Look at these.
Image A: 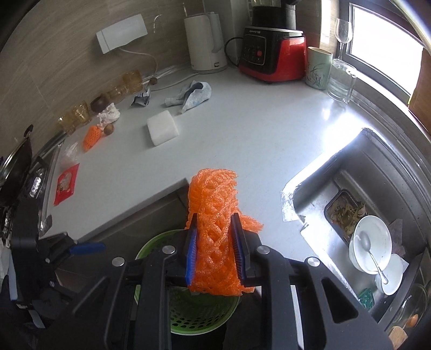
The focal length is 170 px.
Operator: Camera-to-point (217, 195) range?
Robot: About 10.9 cm
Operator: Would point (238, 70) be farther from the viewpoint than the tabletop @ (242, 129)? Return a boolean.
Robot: True
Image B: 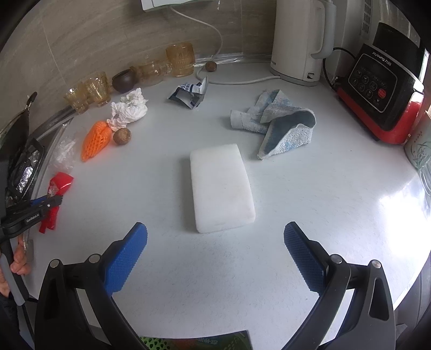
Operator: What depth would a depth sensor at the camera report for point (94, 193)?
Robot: About 20.6 cm
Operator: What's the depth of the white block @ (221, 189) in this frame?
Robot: About 17.3 cm
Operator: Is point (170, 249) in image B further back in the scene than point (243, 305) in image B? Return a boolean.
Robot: True
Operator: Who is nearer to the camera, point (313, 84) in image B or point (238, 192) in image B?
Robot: Point (238, 192) in image B
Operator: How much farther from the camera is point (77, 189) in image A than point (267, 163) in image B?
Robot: 9.3 cm
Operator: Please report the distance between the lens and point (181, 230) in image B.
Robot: About 17.1 cm
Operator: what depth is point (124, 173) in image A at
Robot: About 30.7 cm
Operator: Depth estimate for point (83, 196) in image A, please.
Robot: About 28.9 cm
